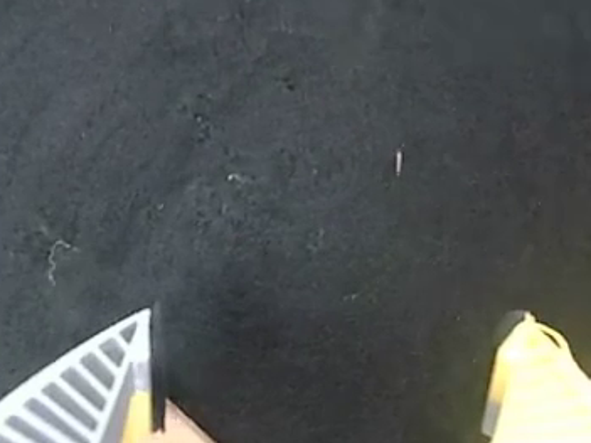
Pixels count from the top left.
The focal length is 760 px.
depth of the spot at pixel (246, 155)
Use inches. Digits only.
5.7
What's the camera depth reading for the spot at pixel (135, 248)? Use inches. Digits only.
5.6
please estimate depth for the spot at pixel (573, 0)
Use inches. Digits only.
6.2
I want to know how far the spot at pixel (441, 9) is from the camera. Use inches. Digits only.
6.0
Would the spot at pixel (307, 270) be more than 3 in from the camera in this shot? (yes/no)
Yes
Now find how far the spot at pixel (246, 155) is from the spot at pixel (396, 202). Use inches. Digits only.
1.2
